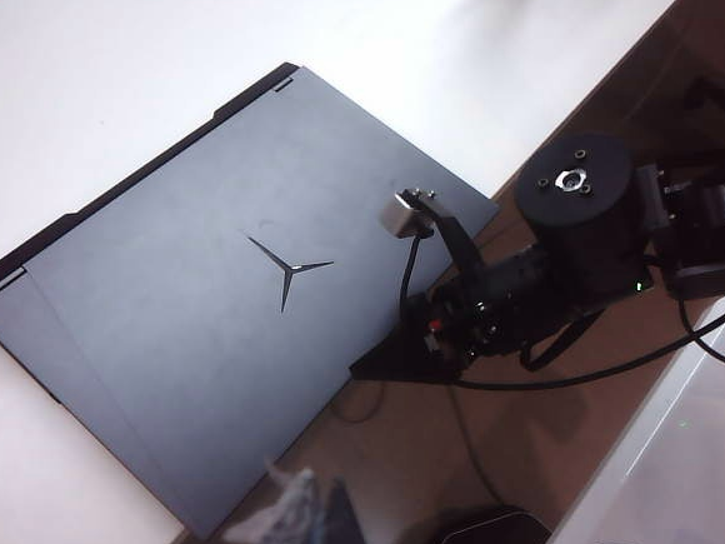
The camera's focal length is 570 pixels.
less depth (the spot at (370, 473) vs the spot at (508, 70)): The spot at (508, 70).
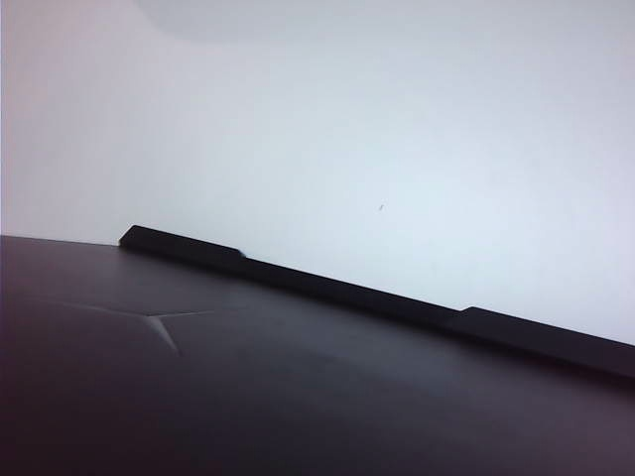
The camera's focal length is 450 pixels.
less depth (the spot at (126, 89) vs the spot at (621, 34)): The spot at (621, 34).
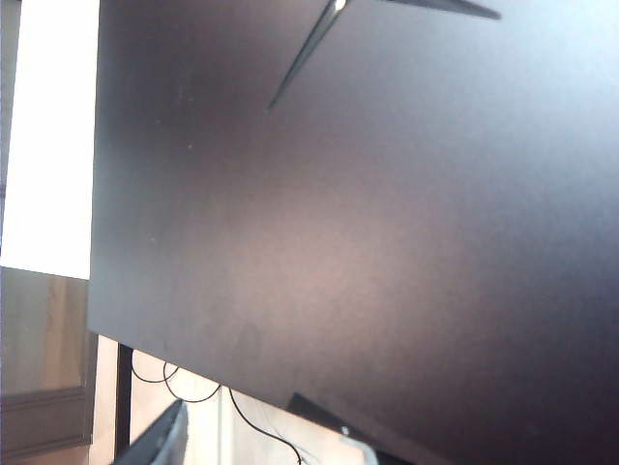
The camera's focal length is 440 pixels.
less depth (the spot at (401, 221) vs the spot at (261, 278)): The spot at (401, 221).
